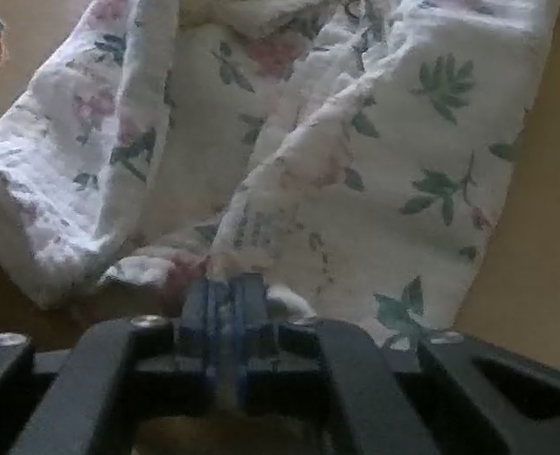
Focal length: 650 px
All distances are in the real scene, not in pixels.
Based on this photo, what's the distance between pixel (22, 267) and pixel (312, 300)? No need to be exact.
82 millimeters.
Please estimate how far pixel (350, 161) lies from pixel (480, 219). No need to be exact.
42 millimeters.
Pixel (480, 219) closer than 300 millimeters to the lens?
Yes.
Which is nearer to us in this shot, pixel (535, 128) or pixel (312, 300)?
Pixel (312, 300).
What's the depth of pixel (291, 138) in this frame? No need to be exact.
196 millimeters.
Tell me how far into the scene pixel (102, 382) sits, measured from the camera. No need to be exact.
79 millimeters.
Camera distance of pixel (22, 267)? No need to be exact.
175 millimeters.
